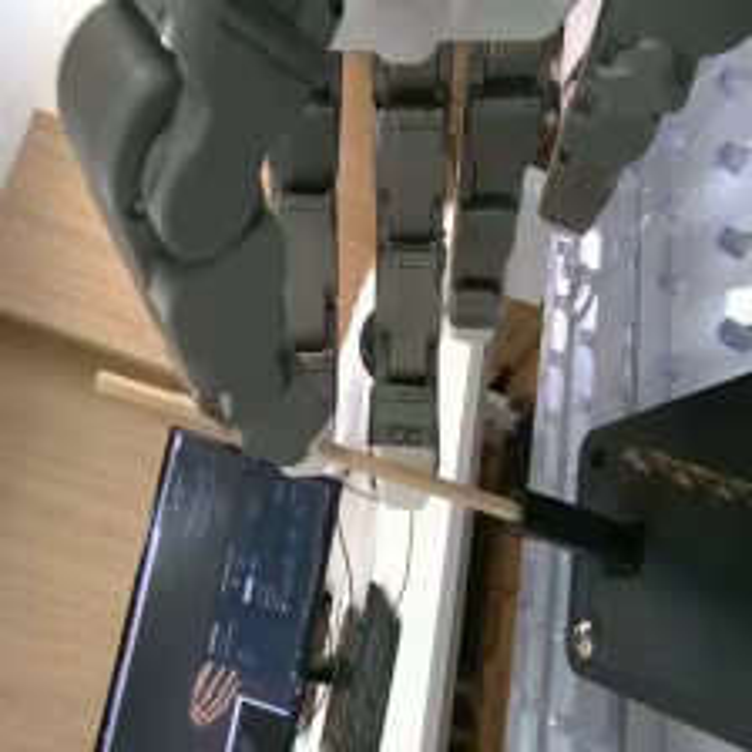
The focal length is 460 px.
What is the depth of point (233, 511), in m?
0.84
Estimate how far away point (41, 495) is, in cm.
230.7
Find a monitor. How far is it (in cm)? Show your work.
Location: (216, 642)
Endpoints: (137, 589), (313, 631)
Apparent size = √((313 - 137)² + (631 - 589)²) = 181 px
Real size ≈ 32.0 cm
Depth = focal length · real size / apparent size = 460 · 32.0 / 181 = 81.3 cm
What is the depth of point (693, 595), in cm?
13.0
